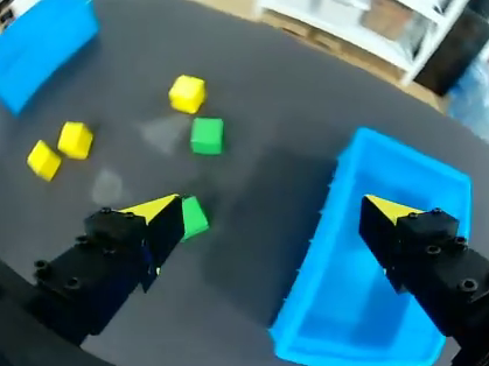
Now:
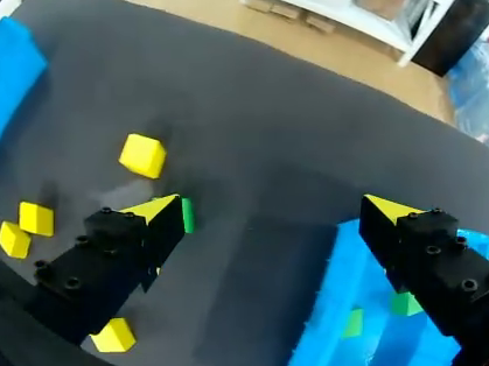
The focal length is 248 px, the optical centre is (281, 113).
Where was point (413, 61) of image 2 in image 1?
[415, 80]
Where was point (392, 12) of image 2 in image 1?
[396, 33]
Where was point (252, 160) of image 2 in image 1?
[269, 108]
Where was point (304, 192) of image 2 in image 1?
[308, 135]
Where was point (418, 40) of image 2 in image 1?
[419, 60]
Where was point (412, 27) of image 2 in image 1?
[414, 48]
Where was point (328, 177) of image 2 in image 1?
[327, 127]
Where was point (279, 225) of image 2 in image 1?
[287, 156]
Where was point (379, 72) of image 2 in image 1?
hidden
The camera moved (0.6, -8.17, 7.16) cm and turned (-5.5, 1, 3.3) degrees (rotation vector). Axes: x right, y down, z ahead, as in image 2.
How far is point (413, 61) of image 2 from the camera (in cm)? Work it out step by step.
Same point in image 1: (415, 80)
Lens distortion: too large to triangulate
Estimated depth ≈ 144.4 cm
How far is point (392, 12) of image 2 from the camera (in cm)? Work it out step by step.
Same point in image 1: (396, 33)
Lens distortion: too large to triangulate
Estimated depth ≈ 131.2 cm
